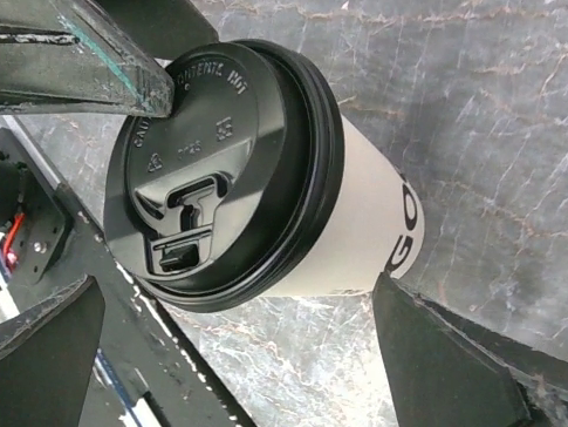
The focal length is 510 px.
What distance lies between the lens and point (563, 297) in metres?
0.20

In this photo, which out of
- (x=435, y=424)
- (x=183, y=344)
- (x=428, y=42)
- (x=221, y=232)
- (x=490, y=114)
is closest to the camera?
(x=435, y=424)

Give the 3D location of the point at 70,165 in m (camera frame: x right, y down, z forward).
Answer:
(-0.188, -0.042, 0.433)

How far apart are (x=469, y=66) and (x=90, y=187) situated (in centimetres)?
29.9

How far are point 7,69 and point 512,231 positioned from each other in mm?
199

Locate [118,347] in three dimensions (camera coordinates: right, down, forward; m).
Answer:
(-0.117, 0.094, 0.345)

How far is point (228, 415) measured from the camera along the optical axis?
0.28 meters

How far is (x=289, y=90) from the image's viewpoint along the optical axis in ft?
0.47

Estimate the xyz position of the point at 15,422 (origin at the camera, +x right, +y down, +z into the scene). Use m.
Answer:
(-0.048, 0.038, 0.086)

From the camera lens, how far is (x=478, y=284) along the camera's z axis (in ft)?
0.71

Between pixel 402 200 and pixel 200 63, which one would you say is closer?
pixel 200 63

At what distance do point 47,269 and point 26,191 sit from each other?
8.2cm

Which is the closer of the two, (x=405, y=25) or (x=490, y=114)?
(x=490, y=114)

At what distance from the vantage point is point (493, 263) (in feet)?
0.71

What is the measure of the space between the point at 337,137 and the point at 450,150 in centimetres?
11.0

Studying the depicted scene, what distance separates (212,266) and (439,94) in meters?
0.16

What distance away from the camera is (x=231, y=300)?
5.81 inches

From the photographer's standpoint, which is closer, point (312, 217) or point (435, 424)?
point (435, 424)

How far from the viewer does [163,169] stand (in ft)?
0.54

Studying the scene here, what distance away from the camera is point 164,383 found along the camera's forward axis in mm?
312

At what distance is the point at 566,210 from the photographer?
0.20 metres

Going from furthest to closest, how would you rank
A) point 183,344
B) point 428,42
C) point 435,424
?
point 183,344, point 428,42, point 435,424

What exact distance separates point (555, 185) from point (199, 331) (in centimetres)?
20.2
